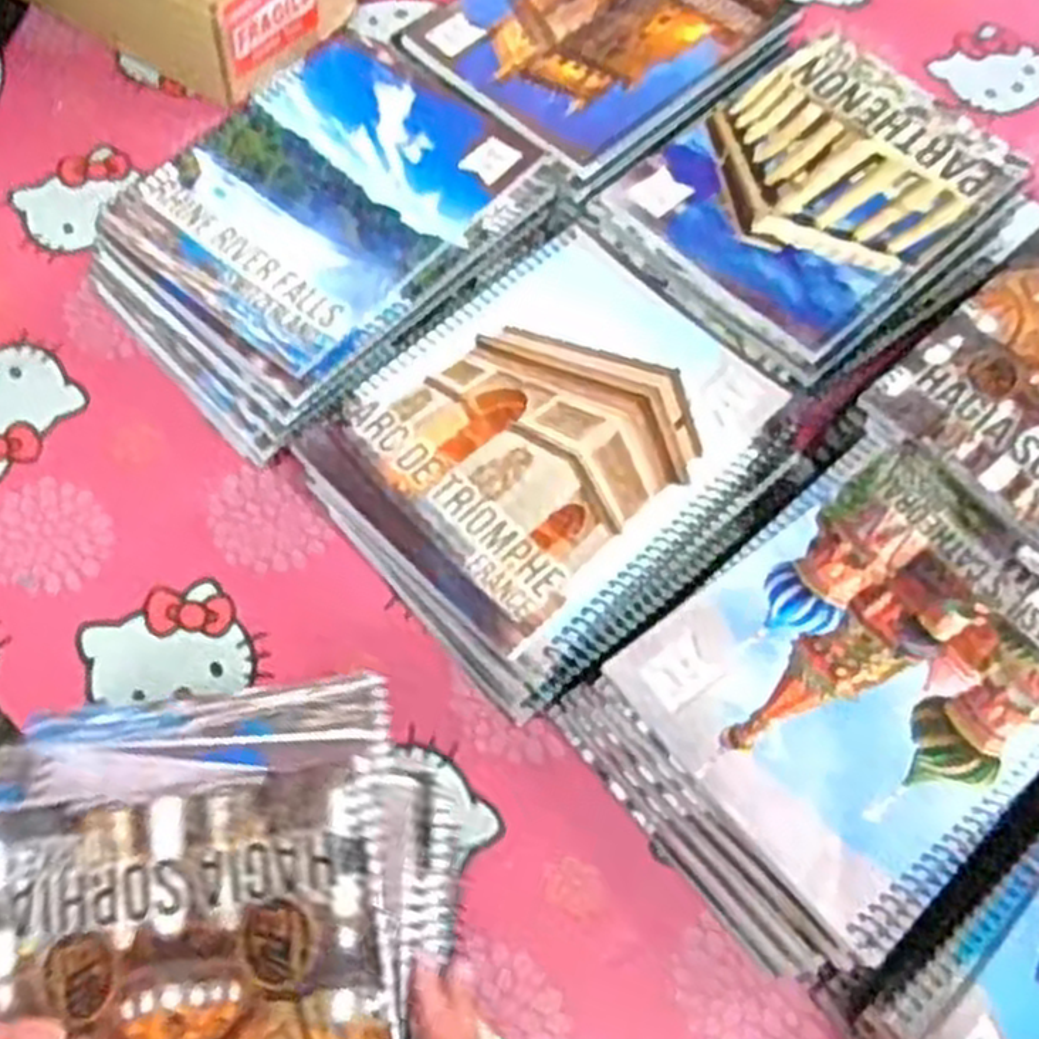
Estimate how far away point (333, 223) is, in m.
0.569
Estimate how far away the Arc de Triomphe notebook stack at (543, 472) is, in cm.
54.7
